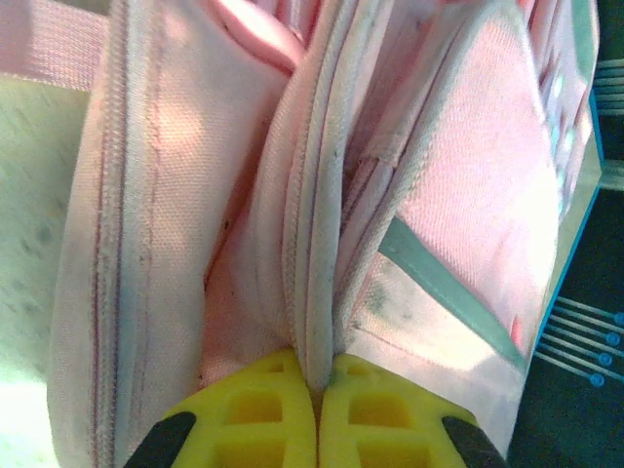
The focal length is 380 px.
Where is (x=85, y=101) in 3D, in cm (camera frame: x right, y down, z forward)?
(-8.1, -4.7, 13.5)

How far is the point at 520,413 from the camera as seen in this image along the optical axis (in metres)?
0.666

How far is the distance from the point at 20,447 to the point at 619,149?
85.6 cm

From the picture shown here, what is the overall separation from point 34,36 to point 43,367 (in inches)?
4.71

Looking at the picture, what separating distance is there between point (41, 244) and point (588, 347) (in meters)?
0.786

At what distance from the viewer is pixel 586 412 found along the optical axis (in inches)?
24.19

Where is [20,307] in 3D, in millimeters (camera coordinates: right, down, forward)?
(-107, 27, 137)

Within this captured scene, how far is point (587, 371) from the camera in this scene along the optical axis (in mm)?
631

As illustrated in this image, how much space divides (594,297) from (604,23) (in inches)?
17.51

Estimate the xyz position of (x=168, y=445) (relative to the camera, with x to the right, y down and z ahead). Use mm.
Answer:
(-21, 31, 55)

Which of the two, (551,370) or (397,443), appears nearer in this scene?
(397,443)

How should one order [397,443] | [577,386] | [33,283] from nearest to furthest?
[397,443], [33,283], [577,386]

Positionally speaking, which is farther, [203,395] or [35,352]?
[35,352]

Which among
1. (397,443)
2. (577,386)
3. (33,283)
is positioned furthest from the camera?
(577,386)

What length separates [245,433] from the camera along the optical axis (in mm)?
58

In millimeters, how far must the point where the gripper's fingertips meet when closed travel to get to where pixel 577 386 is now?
735

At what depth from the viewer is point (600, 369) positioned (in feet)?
2.046

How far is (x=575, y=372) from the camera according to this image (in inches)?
25.17

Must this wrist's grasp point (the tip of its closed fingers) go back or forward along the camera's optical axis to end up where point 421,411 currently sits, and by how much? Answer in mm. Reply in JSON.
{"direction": "back", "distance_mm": 30}

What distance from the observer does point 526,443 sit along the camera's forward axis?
0.647 m

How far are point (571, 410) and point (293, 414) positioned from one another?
761 mm

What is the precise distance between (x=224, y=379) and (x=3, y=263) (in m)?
0.109

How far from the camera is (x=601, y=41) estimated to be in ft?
1.563

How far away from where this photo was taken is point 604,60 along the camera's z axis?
0.501 meters

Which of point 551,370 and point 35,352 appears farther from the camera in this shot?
point 551,370

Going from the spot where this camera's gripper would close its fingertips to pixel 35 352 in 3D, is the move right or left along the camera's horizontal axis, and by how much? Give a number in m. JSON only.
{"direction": "left", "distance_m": 0.107}

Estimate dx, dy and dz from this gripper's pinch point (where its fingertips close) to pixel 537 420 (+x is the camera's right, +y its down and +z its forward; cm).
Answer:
(38.9, 28.9, 55.5)
